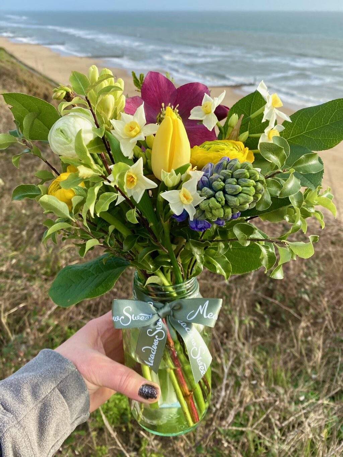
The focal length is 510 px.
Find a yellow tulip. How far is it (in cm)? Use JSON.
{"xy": [169, 145], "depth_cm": 36.0}
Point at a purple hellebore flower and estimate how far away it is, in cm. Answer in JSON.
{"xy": [174, 98], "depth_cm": 41.1}
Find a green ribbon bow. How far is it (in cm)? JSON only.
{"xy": [174, 321], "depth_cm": 47.0}
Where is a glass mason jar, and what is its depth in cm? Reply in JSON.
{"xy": [170, 371], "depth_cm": 49.4}
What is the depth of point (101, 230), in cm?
41.4
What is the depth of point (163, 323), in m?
0.468
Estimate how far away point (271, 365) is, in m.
0.701
